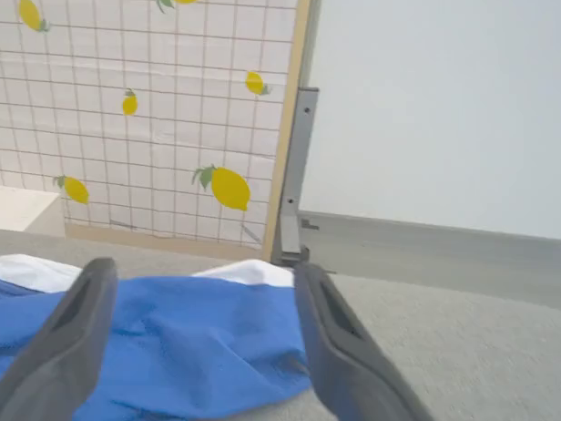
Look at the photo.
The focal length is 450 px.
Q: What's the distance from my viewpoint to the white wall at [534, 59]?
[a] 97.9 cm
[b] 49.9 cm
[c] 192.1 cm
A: [a] 97.9 cm
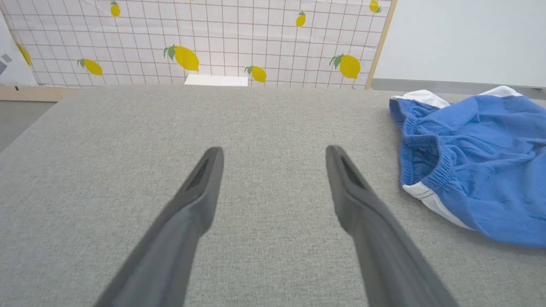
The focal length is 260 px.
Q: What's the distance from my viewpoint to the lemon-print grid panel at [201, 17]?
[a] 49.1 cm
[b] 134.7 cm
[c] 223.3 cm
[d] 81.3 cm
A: [d] 81.3 cm
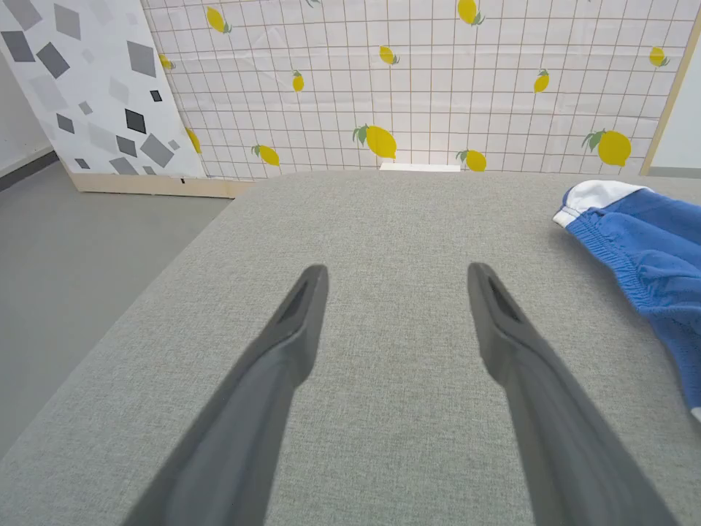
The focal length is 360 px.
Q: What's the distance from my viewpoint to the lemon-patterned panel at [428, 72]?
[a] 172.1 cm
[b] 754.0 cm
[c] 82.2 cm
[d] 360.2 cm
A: [c] 82.2 cm
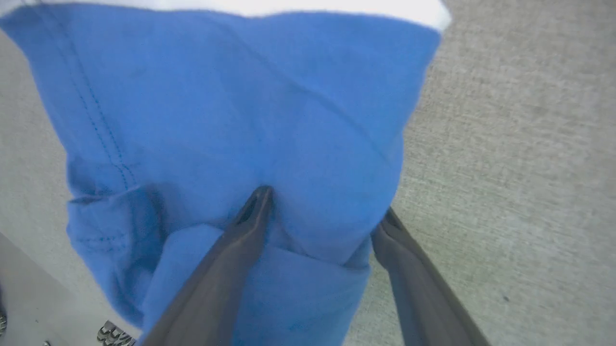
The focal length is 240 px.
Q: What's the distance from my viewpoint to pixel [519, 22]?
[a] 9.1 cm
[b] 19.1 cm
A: [a] 9.1 cm
